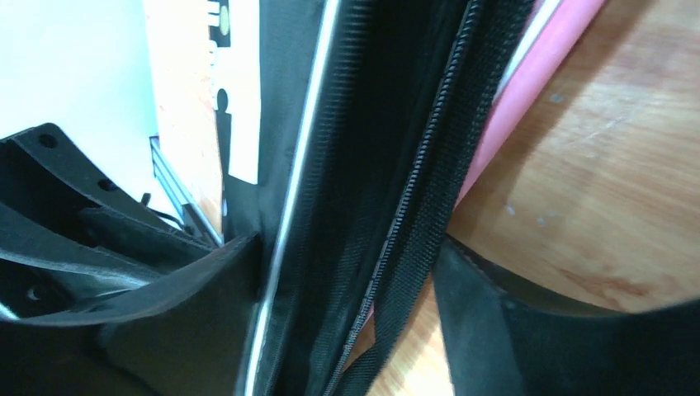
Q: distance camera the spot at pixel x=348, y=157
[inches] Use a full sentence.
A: Seen from the camera, the spot at pixel x=348, y=157 lies at a depth of 4.0 in.
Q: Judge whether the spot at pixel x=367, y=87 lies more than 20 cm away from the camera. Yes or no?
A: no
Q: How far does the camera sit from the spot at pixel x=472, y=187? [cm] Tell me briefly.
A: The depth of the spot at pixel x=472, y=187 is 13.8 cm.
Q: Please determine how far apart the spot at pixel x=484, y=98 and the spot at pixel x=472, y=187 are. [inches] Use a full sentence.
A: The distance separating the spot at pixel x=484, y=98 and the spot at pixel x=472, y=187 is roughly 1.8 in.
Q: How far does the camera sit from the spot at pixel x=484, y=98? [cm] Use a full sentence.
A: The camera is separated from the spot at pixel x=484, y=98 by 9.9 cm.
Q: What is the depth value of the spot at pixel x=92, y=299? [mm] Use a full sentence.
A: Seen from the camera, the spot at pixel x=92, y=299 lies at a depth of 166 mm.
